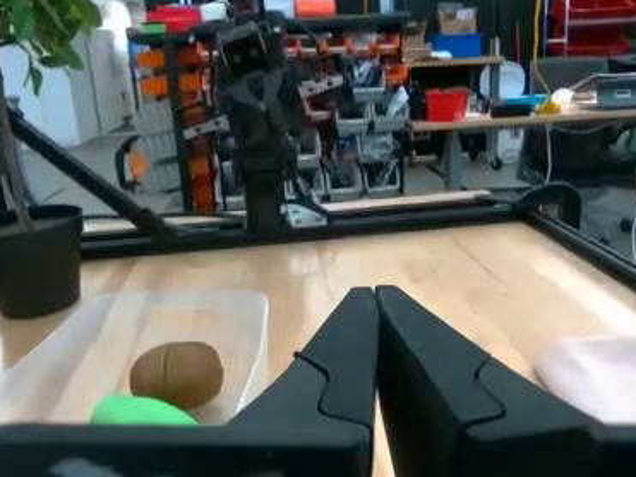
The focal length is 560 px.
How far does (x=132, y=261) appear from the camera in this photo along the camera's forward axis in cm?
71.5

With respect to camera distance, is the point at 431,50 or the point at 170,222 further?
the point at 431,50

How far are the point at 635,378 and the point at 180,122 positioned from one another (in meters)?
2.37

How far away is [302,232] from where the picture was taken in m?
0.76

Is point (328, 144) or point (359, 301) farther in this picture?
point (328, 144)

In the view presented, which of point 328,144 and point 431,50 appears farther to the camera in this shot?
point 431,50

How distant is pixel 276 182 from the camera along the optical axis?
73.7 centimetres

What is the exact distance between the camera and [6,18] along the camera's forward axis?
471mm

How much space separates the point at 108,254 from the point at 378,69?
1.66 m

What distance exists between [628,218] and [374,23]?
1.90 metres

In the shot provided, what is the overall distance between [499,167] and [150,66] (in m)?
2.35

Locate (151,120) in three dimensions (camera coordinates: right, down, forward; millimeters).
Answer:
(-799, -565, 2628)

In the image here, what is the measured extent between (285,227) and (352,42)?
157.7cm

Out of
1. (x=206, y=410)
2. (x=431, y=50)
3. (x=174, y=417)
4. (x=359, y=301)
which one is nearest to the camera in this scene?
(x=359, y=301)

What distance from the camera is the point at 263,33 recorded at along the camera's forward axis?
1.816 ft

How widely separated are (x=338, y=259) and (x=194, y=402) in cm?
32.5

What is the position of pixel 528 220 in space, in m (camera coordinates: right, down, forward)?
(0.294, -0.026, 0.769)

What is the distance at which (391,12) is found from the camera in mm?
2130

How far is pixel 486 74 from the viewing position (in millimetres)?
4004

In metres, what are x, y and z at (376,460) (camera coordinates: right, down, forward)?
(0.037, 0.139, 0.353)

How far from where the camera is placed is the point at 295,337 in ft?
1.66

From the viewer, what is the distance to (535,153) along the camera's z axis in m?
2.80

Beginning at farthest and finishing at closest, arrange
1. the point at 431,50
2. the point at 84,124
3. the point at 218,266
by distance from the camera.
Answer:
the point at 84,124, the point at 431,50, the point at 218,266
